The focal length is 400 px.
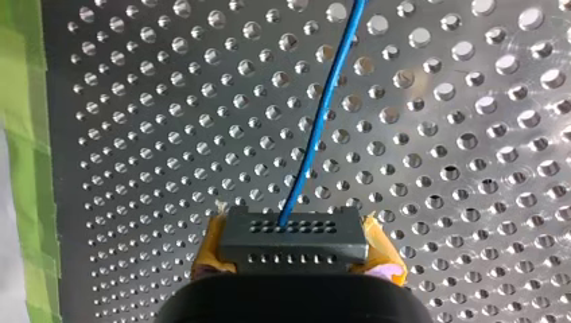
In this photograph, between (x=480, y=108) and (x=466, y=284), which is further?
(x=466, y=284)

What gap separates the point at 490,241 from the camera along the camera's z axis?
0.749ft

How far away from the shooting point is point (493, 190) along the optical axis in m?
0.21

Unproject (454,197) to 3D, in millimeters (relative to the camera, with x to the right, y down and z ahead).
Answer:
(91, 13, 222)

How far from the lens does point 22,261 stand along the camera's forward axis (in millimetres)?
393

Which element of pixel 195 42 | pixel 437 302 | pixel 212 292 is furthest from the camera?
pixel 437 302

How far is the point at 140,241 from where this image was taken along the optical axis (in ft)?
1.06

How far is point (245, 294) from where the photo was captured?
0.08m

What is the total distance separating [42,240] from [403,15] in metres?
0.35

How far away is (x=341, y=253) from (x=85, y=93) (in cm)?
22.0

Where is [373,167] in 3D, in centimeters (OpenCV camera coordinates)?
(4.8, -0.3, 22.7)

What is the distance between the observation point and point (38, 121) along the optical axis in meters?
0.29

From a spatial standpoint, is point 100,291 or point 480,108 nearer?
point 480,108

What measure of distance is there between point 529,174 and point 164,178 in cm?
21.9

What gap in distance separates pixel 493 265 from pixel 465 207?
1.69 inches

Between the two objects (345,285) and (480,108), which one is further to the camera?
(480,108)

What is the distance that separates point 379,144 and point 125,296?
27.8cm

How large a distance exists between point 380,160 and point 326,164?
0.03 metres

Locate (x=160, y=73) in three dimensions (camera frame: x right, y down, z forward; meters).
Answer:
(-0.074, -0.058, 0.238)

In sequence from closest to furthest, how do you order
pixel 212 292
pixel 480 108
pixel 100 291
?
pixel 212 292 → pixel 480 108 → pixel 100 291

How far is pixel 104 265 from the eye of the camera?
0.35 m

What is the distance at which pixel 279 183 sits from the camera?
0.25m

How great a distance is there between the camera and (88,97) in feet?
0.86
